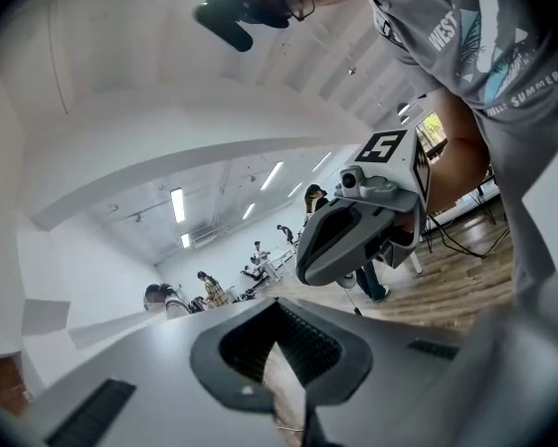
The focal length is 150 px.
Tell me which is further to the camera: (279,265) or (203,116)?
(279,265)

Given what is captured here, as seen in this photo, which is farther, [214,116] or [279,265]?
[279,265]

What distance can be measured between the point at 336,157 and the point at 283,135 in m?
4.737

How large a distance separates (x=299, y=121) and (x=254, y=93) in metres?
0.787

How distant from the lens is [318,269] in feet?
0.397

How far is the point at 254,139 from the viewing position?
4.370 feet

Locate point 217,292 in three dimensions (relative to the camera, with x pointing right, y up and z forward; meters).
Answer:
(-1.374, -1.536, 3.031)

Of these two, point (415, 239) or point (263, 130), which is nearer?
point (415, 239)

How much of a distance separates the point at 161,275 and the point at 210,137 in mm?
5478

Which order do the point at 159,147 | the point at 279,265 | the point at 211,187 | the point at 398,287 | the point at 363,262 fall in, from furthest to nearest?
the point at 279,265, the point at 211,187, the point at 398,287, the point at 159,147, the point at 363,262

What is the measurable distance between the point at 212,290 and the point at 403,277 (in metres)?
3.432

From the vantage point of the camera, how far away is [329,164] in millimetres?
5705

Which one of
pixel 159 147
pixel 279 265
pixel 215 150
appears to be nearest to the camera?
pixel 159 147

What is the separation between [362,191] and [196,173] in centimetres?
316.5

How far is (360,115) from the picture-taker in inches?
163.35

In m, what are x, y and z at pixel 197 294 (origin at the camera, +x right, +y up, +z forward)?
(-2.894, -2.514, 4.640)

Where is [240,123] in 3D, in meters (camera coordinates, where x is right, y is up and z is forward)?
(-0.386, 1.008, 1.335)

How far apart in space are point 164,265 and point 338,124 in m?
6.751

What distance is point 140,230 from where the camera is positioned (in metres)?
2.719

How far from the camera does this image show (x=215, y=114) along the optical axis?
48.26 inches

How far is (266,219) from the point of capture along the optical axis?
20.400ft

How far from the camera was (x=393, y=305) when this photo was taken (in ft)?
3.937

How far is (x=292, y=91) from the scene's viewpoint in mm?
2496
